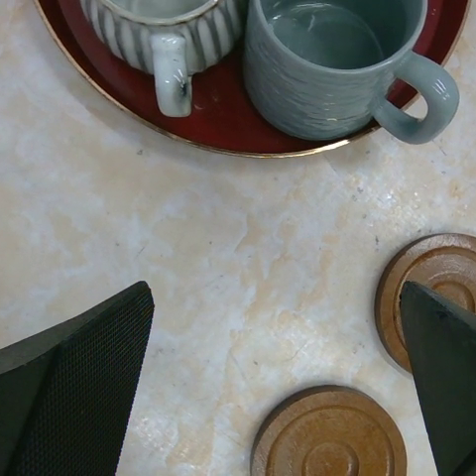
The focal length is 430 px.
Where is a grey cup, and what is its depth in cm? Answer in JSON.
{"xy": [328, 49], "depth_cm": 29.9}
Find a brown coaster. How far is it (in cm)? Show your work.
Position in the image: (328, 435)
Edges: (260, 430), (399, 430)
Span in the image = 399 - 260 = 139 px
Physical span ≈ 9.7 cm
Distance from the camera = focal length × physical span / span in the image = 430 × 9.7 / 139 = 30.0 cm
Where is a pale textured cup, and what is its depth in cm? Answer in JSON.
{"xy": [171, 42], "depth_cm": 22.2}
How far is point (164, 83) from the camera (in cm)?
22.4
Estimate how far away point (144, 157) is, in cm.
29.1
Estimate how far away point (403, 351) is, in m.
0.301
